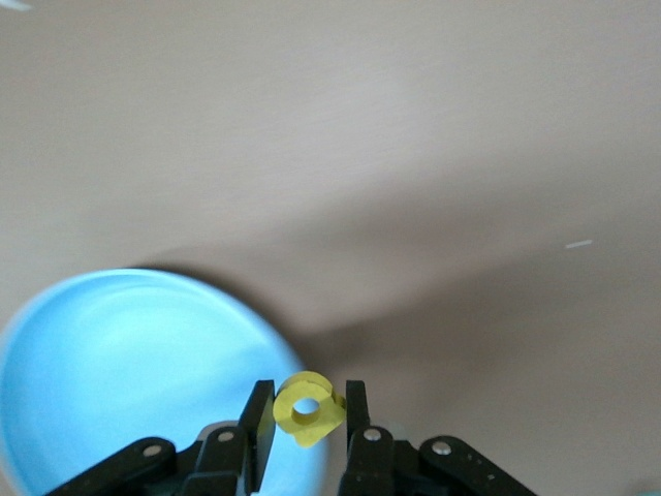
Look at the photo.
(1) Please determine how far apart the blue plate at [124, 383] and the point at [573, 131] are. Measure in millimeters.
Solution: The distance is about 296 mm.
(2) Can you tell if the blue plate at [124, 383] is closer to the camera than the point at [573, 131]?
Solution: no
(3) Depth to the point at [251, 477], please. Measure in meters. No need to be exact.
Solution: It's 0.12 m away.
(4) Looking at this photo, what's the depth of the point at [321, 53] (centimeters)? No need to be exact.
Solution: The depth is 21 cm.
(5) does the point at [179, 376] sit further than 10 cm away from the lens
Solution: yes
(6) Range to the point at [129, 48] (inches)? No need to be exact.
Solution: That's 9 in.
